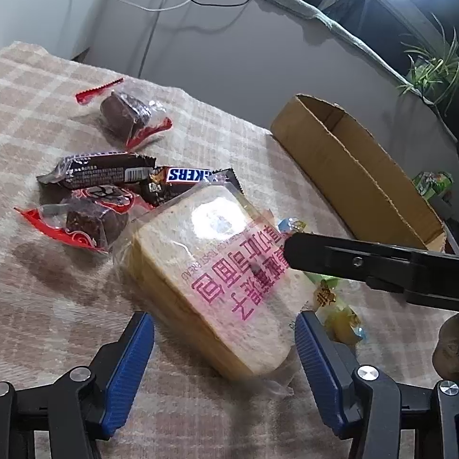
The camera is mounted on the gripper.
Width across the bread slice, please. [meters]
About 0.10 m
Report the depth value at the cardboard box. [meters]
About 0.27 m
